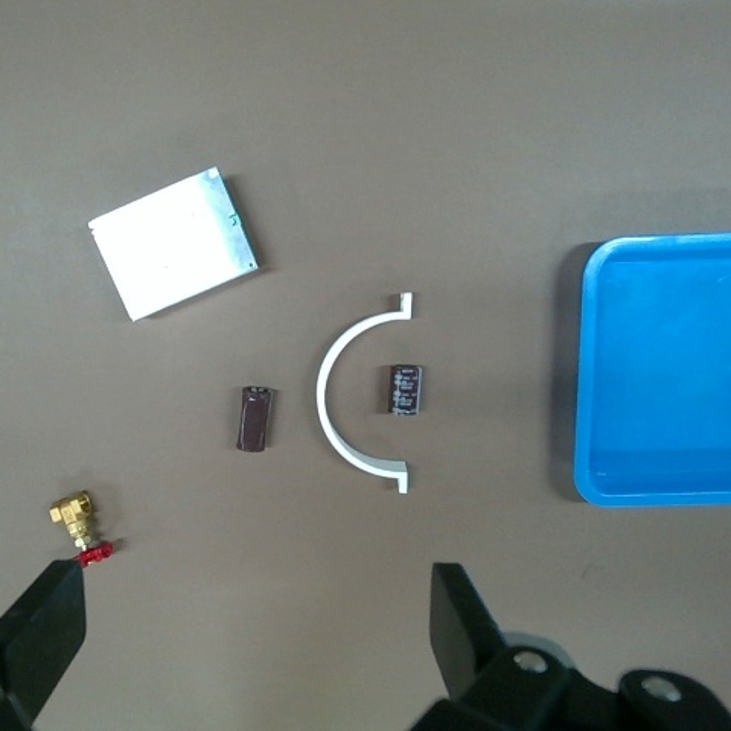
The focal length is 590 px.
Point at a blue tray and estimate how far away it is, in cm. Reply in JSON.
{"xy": [676, 389], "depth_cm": 59.0}
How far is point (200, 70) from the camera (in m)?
0.550
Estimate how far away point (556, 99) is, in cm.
54.7
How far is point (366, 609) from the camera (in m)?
0.644
